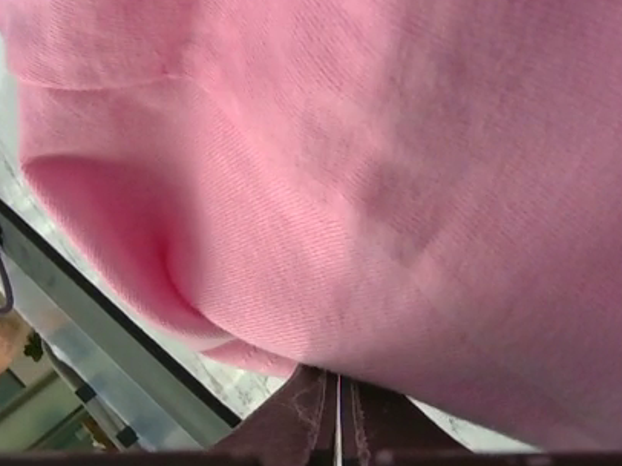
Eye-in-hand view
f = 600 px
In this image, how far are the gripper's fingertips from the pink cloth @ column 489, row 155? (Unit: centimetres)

8.4 cm

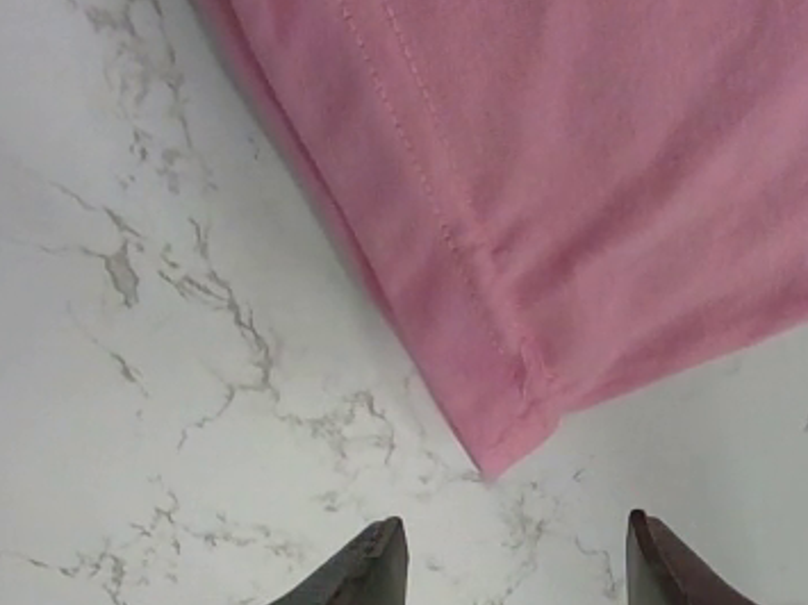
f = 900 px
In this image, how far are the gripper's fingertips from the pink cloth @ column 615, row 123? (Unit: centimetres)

7.3 cm

